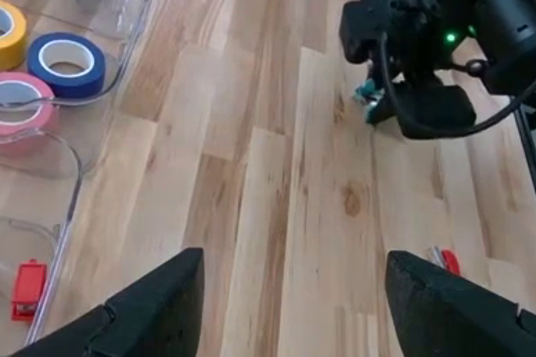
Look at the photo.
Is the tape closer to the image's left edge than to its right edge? Yes.
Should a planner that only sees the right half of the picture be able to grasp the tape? No.
